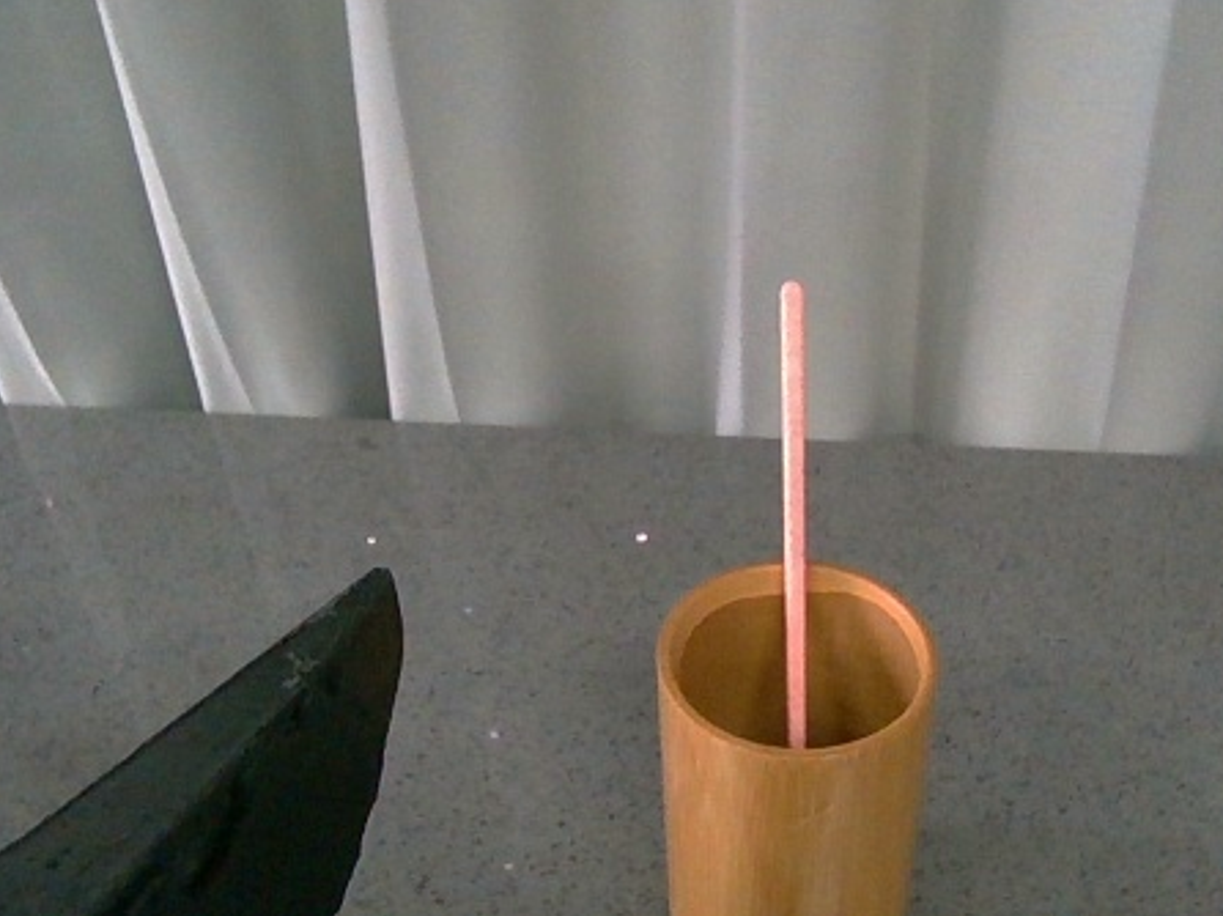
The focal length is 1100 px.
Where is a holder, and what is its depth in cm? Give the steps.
Location: (793, 810)
Edges: (664, 781), (922, 781)
Size in pixels = 922 - 664 = 258 px
Real size ≈ 7.5 cm
Distance from the camera = focal length * real size / size in pixels = 1100 * 7.5 / 258 = 32.0 cm
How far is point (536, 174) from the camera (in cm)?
58.4
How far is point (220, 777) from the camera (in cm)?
7.1
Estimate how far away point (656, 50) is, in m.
0.552
